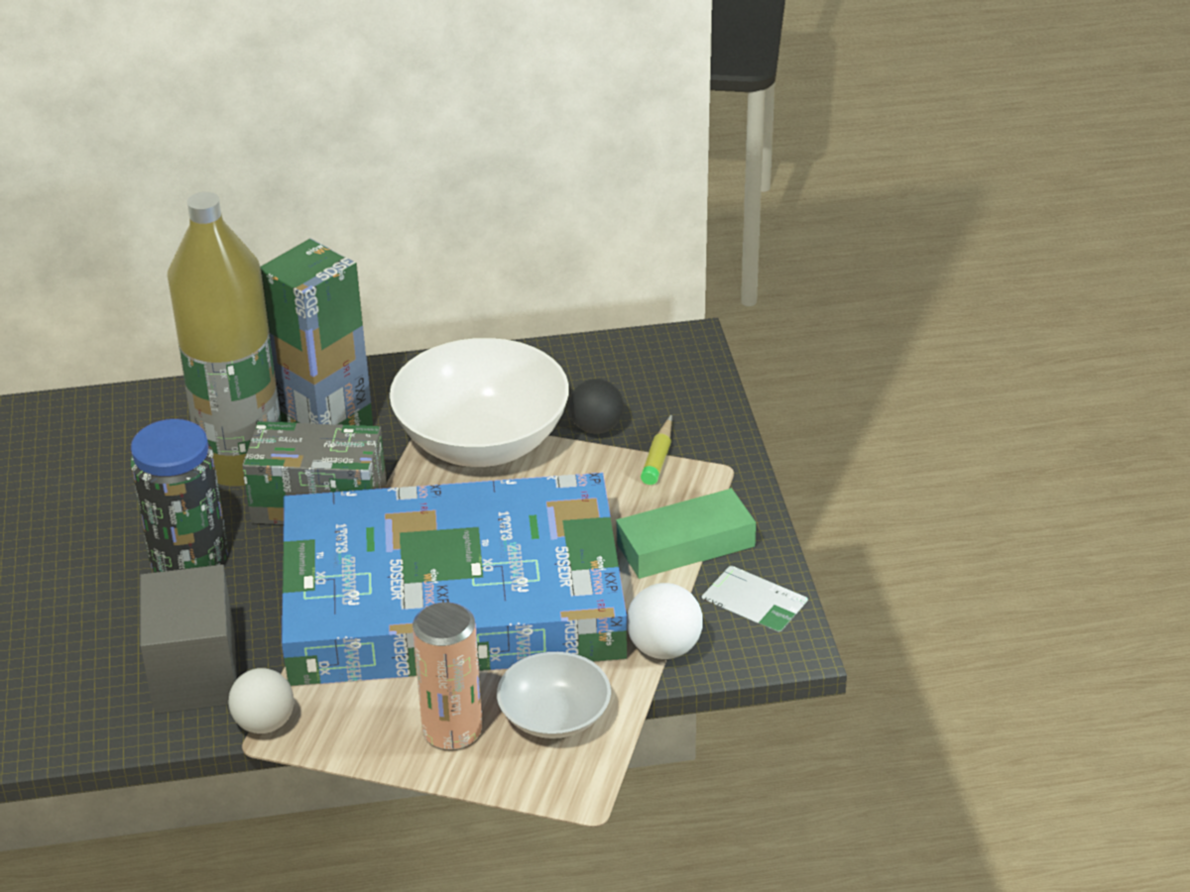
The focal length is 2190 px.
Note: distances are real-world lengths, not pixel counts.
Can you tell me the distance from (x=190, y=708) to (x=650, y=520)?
1.535 ft

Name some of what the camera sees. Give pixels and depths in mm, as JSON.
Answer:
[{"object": "block", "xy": [685, 533], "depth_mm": 2087}, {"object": "box", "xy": [308, 464], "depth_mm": 2107}]

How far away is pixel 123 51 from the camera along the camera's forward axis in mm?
2232

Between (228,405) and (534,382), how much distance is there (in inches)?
12.77

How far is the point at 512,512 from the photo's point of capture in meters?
2.076

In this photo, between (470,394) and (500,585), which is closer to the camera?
(500,585)

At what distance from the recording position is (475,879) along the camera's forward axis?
287.6cm

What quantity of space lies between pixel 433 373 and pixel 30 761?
1.968 feet

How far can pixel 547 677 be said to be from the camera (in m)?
1.967

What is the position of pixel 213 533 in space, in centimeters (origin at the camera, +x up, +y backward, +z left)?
(-8.3, -207.1, 36.1)

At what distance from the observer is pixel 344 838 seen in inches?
115.49

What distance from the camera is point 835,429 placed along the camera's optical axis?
3604 millimetres

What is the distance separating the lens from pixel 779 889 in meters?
2.856

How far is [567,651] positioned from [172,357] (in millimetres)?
728

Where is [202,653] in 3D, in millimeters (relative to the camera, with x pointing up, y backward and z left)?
(-182, -1920, 344)

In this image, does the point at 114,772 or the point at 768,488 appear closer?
the point at 114,772

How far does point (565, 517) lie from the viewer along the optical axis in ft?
6.787

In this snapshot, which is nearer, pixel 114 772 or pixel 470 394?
pixel 114 772
